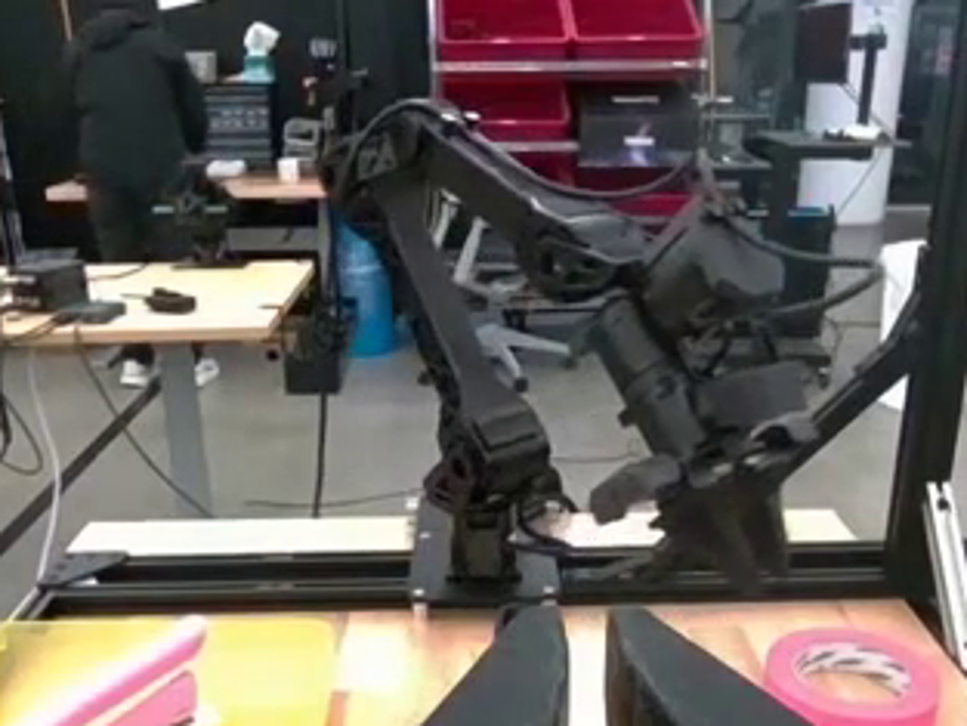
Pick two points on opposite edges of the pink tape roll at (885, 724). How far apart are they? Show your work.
True size ≈ 12.5 cm
Edge pixels: (773, 644), (933, 724)
Size in pixels = sqrt((933 - 773)^2 + (724 - 644)^2) = 179 px
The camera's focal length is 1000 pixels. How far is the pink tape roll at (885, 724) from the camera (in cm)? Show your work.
Depth = focal length * true size / size in pixels = 1000 * 12.5 / 179 = 69.8 cm
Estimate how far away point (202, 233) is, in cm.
248.4
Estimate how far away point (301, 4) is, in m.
3.95
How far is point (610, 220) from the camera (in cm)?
67.0
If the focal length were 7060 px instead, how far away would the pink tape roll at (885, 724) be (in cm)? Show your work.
Depth = focal length * true size / size in pixels = 7060 * 12.5 / 179 = 493.0 cm
